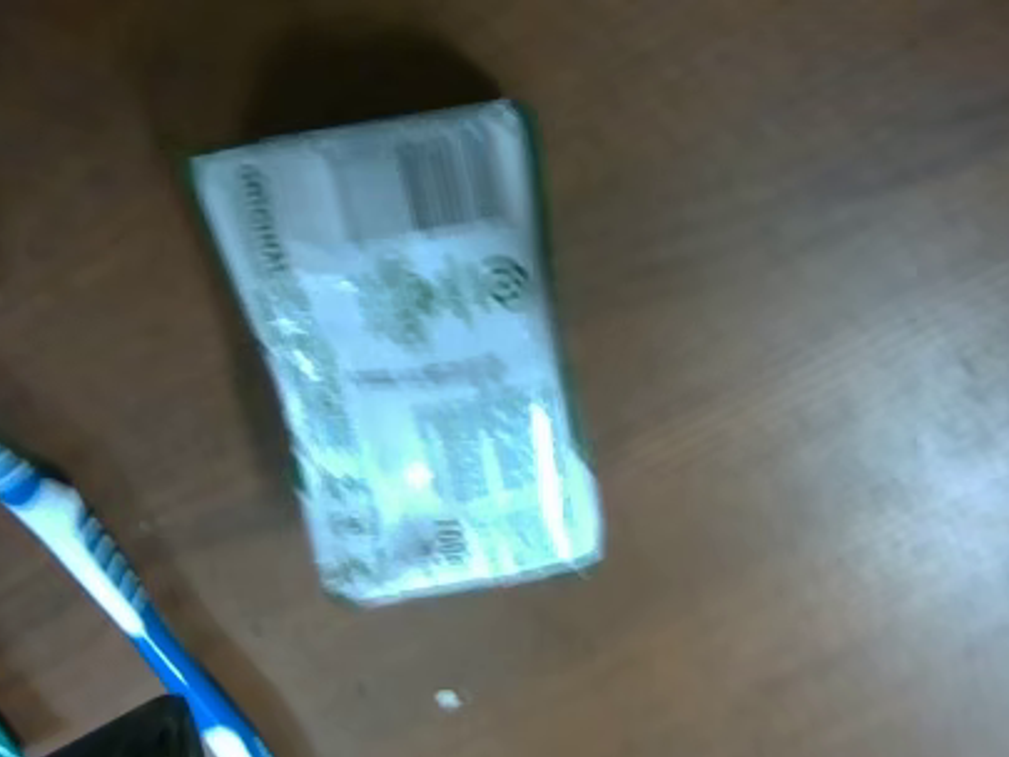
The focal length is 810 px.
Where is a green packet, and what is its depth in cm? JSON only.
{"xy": [374, 220], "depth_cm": 12.9}
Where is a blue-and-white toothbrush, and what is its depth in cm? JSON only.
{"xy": [41, 499], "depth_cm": 16.5}
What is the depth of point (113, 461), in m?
0.175
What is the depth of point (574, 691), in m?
0.211
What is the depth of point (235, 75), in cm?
14.6
